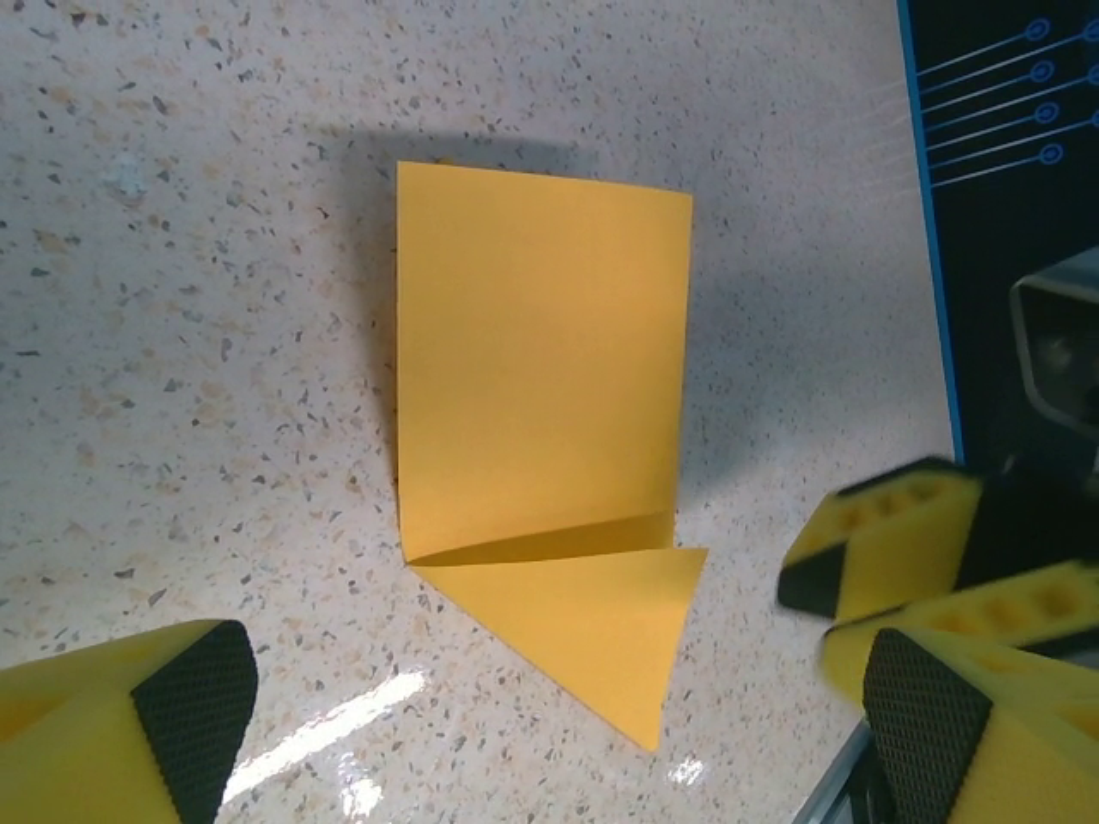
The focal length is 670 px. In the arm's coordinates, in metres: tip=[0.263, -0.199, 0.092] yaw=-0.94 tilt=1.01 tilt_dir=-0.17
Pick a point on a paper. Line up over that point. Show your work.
Paper: at (543, 284)
Spot straight below the gripper: (280, 602)
Offset right in the image ≈ 0.053 m
Offset up in the image ≈ 0.081 m
Image right, in the arm's axes = (cos(yaw), sin(yaw)) = (cos(-0.94), sin(-0.94)) = (0.590, -0.808)
Image up, in the arm's axes = (-sin(yaw), cos(yaw)) = (0.808, 0.590)
Move = offset right × image right + offset up × image up = 0.053 × (0.590, -0.808) + 0.081 × (0.808, 0.590) = (0.097, 0.005) m
Target = tip + move = (0.263, -0.199) + (0.097, 0.005) = (0.360, -0.194) m
Length of the move = √(0.097² + 0.005²) = 0.097 m
Lined up before moving (within 0.02 m)? 0.097 ≥ 0.02, so no
